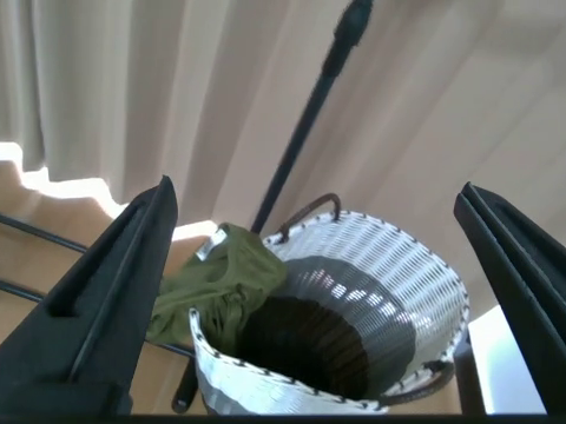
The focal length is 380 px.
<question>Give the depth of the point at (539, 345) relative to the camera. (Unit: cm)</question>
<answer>11.6 centimetres</answer>
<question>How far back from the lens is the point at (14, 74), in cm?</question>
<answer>85.3 centimetres</answer>
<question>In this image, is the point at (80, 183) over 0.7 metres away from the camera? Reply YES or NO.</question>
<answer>YES</answer>
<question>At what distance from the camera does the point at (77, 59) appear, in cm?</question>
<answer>81.0 centimetres</answer>
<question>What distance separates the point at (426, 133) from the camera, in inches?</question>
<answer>33.5 inches</answer>
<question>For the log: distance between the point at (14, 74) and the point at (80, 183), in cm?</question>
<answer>29.4 centimetres</answer>
